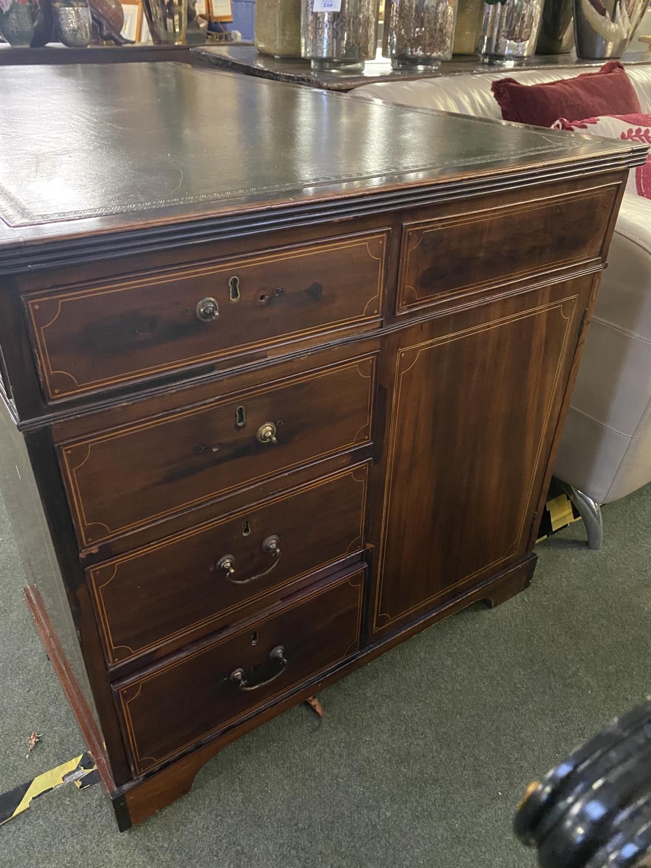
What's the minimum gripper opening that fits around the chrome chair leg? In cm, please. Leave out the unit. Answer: 4
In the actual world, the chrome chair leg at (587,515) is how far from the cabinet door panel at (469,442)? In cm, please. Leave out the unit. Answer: 53
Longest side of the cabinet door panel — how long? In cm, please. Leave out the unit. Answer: 55
